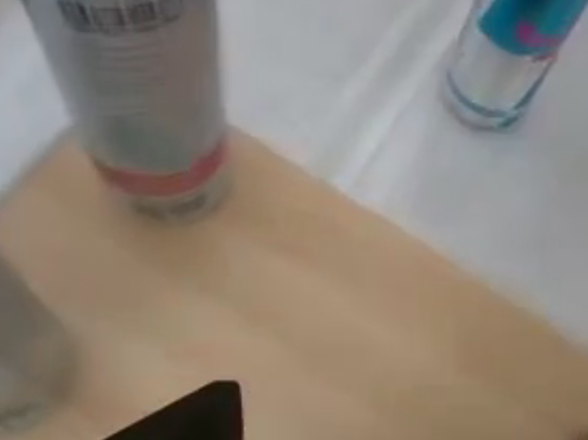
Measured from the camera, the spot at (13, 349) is 23 centimetres away.
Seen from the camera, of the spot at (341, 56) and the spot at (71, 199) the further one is the spot at (341, 56).
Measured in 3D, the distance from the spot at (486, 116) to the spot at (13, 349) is 28 centimetres.
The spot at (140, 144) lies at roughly 26 centimetres from the camera.
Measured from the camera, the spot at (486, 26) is 35 centimetres away.
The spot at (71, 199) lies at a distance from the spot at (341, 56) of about 18 centimetres.
